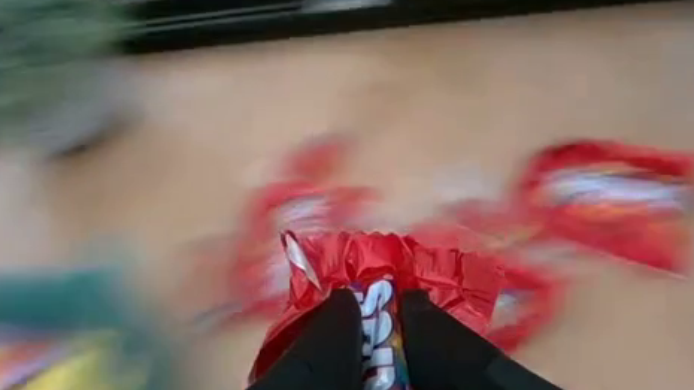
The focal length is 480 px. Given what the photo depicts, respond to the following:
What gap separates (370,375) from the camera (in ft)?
0.281

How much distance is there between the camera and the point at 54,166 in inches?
13.68

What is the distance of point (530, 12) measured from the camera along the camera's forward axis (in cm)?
37.4

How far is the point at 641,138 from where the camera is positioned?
0.922ft

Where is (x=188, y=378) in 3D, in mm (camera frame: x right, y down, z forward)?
(-78, 91, 232)

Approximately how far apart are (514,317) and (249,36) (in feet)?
1.049

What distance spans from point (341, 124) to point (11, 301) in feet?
0.703

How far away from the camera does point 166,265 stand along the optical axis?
282 mm

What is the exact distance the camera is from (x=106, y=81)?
0.350 metres

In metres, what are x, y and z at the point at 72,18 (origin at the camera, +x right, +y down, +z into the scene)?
(-0.166, -0.106, 0.296)

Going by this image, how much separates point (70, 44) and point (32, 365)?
0.612ft

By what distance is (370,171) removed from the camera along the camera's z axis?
0.302 metres

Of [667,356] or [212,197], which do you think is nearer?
[667,356]

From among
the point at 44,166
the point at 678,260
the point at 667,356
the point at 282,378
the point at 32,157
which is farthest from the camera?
the point at 44,166

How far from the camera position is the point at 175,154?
0.346 m

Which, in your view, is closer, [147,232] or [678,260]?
[678,260]

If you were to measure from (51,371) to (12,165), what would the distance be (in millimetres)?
228

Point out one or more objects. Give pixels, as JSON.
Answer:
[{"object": "shiny red candy packet", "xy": [376, 277]}]
